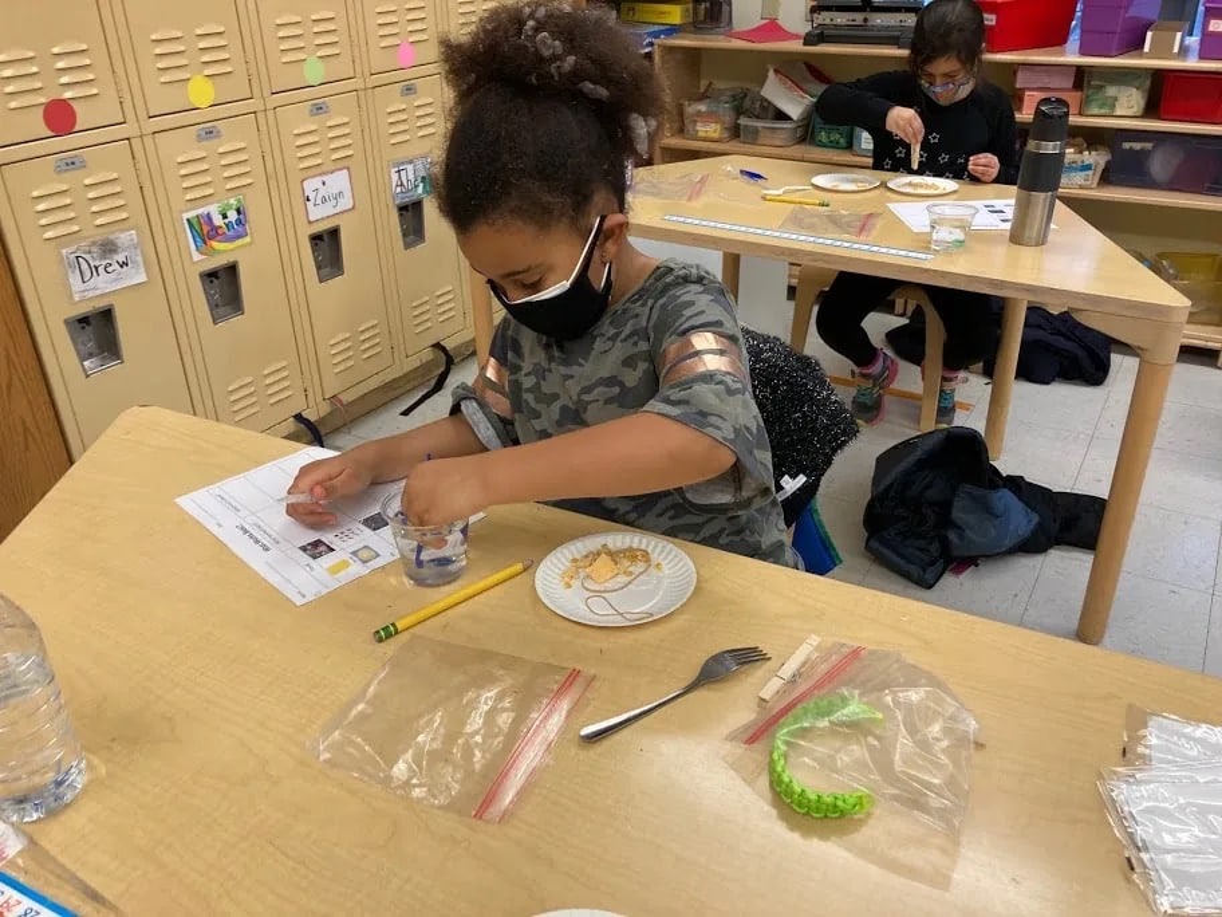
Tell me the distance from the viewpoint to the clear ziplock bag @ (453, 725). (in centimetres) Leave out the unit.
99.7
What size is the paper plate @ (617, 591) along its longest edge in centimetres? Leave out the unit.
12.7
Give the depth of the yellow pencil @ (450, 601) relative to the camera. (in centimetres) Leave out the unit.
111.3
